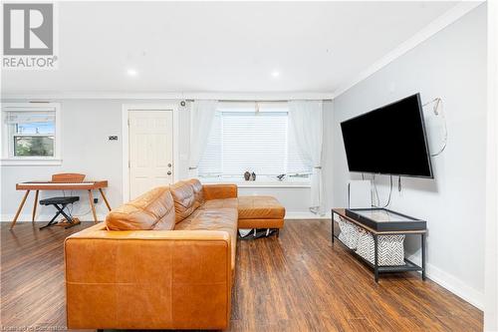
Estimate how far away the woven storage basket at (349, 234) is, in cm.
284.4
